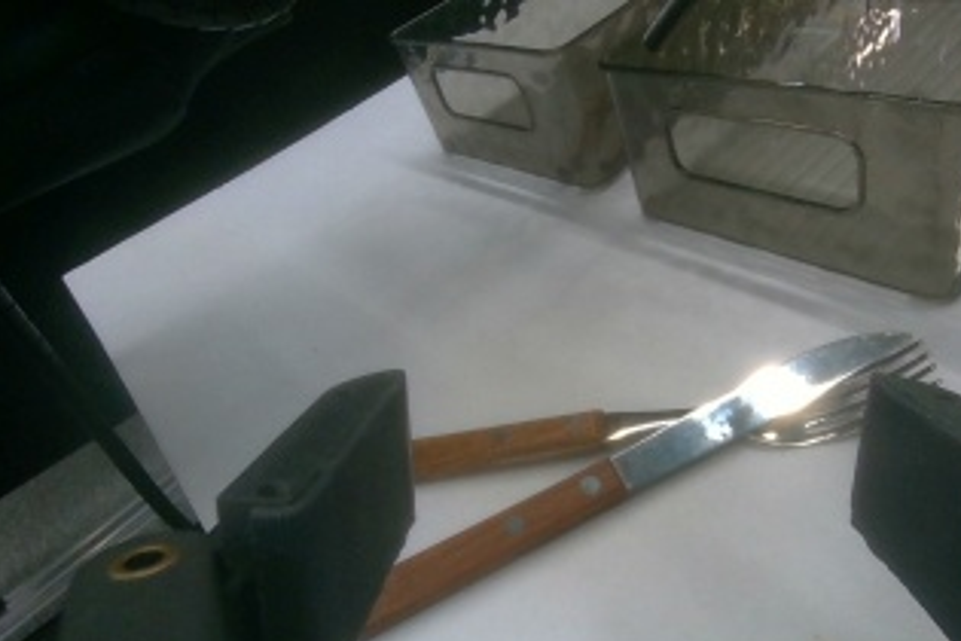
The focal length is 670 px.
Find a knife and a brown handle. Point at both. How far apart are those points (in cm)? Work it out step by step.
Knife: pixel (776, 392), depth ≈ 22.1 cm
Brown handle: pixel (523, 526), depth ≈ 20.8 cm
Gap in the image plane ≈ 9.3 cm
Depth gap = 22.1 − 20.8 = 1.3 cm
Total distance = √(gap in the image plane² + depth gap²) = √(9.3² + 1.3²) = 9.4 cm
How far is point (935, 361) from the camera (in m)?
0.220
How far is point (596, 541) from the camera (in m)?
0.209
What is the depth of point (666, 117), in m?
0.266
